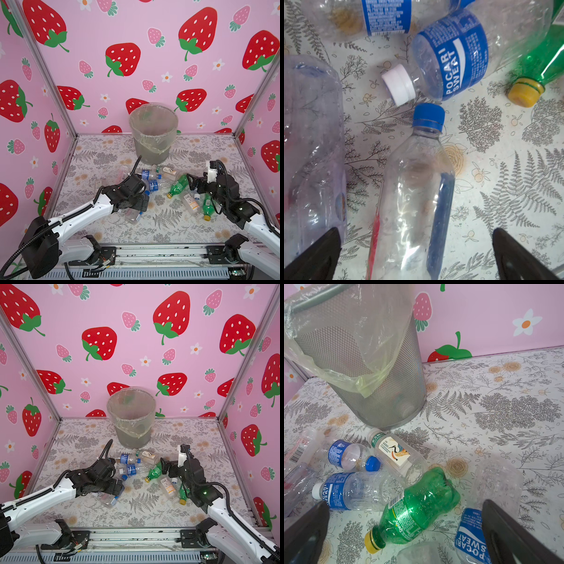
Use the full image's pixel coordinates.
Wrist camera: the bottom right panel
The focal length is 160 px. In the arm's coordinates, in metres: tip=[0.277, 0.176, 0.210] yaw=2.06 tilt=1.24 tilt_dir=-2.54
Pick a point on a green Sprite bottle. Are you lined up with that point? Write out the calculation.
Green Sprite bottle: at (414, 507)
Spot straight below the gripper: (444, 551)
Offset right in the picture: about -0.026 m
Offset up in the picture: about 0.042 m
Picture right, in the arm's axes = (cos(yaw), sin(yaw)) = (cos(2.06), sin(2.06)) = (-0.470, 0.883)
Picture up, in the arm's axes = (-sin(yaw), cos(yaw)) = (-0.883, -0.470)
Move = offset right * picture right + offset up * picture up = -0.026 * (-0.470, 0.883) + 0.042 * (-0.883, -0.470) = (-0.025, -0.043) m
Goal = tip + move = (0.277, 0.176) + (-0.025, -0.043) = (0.252, 0.133) m
Distance to move = sqrt((-0.025)^2 + (-0.043)^2) = 0.050 m
Lined up (within 0.02 m)? 0.050 >= 0.02, so no
